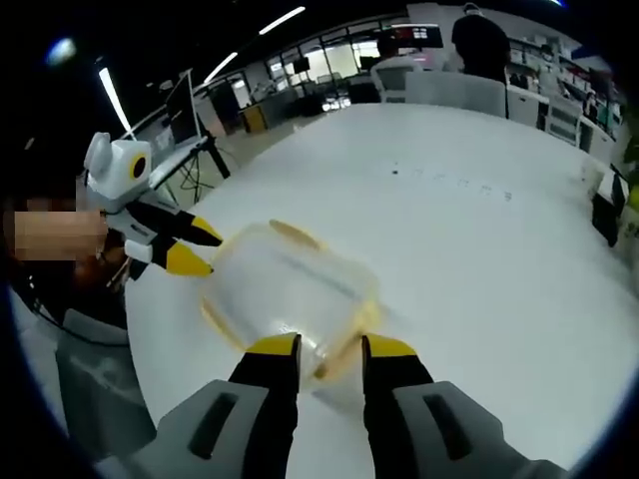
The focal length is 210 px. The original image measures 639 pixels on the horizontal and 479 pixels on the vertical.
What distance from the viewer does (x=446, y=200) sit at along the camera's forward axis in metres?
0.275

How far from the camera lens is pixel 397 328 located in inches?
7.12

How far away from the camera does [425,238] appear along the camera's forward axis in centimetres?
24.1

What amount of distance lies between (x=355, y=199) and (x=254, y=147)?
3943 mm

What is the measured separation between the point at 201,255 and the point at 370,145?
0.446 meters

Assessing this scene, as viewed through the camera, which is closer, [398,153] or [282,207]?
[282,207]

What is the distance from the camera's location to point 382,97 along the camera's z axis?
1.709m

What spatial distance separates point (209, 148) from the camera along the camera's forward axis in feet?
2.181

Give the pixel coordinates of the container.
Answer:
[290, 289]

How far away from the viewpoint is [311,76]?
406.4cm

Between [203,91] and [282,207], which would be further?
[203,91]

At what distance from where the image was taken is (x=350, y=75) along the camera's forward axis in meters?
3.905

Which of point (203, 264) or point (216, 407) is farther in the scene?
point (203, 264)

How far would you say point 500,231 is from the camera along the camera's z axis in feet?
0.692

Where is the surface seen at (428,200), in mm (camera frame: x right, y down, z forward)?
(148, -63, 285)

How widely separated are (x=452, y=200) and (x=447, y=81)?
2.400 feet

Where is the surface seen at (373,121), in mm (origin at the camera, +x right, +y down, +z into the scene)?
(150, -403, 608)

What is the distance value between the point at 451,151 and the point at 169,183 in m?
1.082
